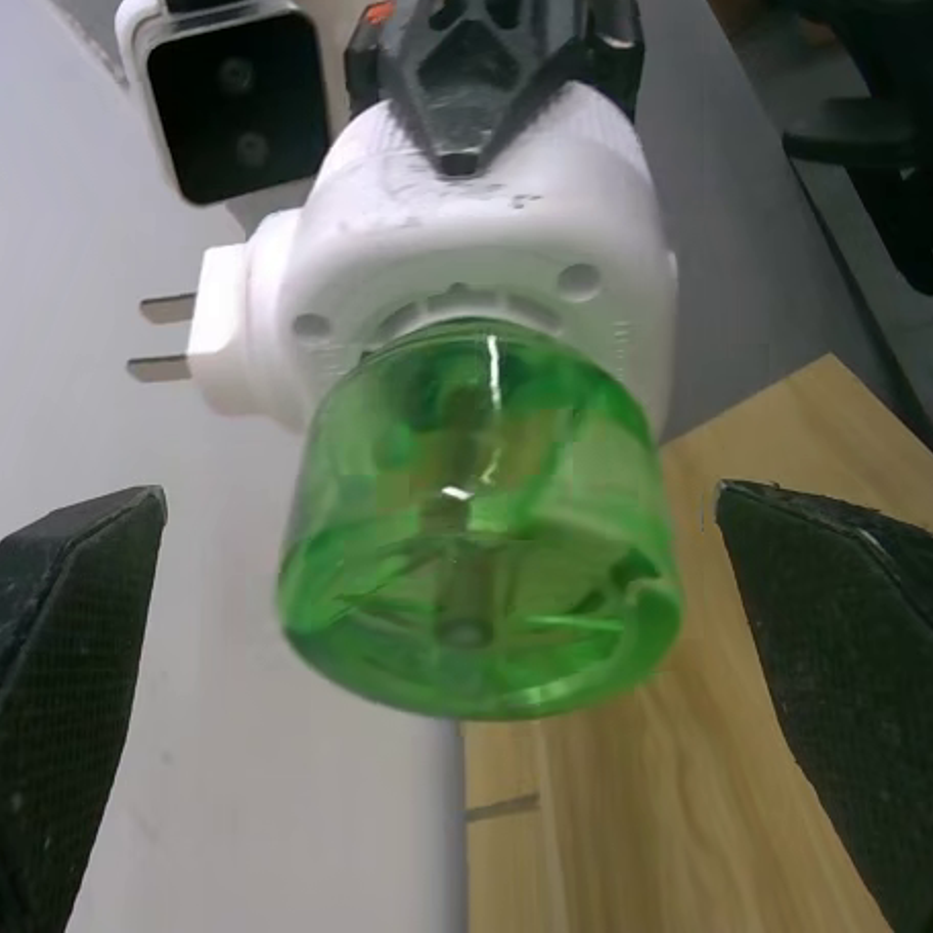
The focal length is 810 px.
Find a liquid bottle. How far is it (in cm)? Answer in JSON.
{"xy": [477, 530], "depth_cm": 7.9}
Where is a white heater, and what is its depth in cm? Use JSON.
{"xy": [469, 228], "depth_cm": 9.3}
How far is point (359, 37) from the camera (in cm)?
16.0
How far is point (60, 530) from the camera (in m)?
0.081
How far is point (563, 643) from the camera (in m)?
0.092
